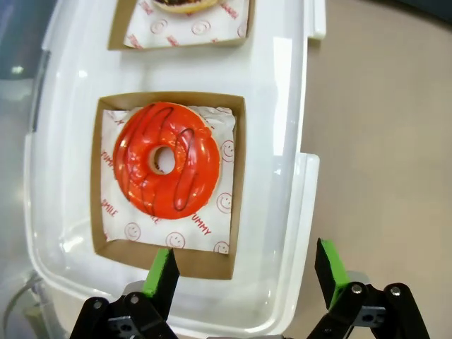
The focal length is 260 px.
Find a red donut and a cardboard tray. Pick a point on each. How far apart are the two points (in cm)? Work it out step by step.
Red donut: pixel (174, 194), depth ≈ 18.9 cm
Cardboard tray: pixel (195, 264), depth ≈ 21.0 cm
Difference in the image plane ≈ 6.3 cm
Depth difference = 21.0 − 18.9 = 2.1 cm
Total distance = √(difference in the image plane² + depth difference²) = √(6.3² + 2.1²) = 6.6 cm
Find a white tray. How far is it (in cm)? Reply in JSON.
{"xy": [264, 70], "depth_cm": 20.9}
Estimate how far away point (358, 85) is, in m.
0.201
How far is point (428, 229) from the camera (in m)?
0.196
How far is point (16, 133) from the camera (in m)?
0.216
